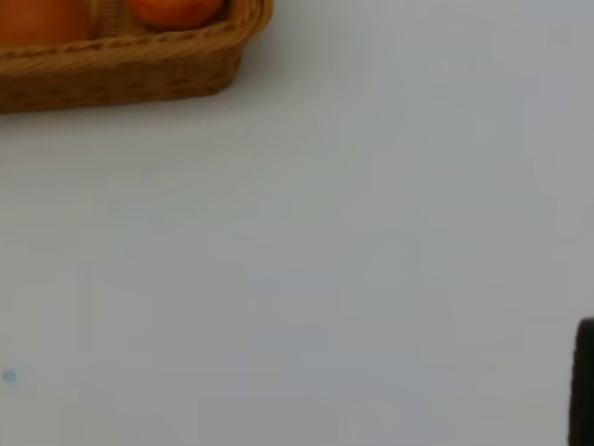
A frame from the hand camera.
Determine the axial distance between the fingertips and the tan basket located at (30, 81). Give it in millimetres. Roughly 409 mm
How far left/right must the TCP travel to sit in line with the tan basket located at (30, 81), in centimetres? Left by 13.3 cm
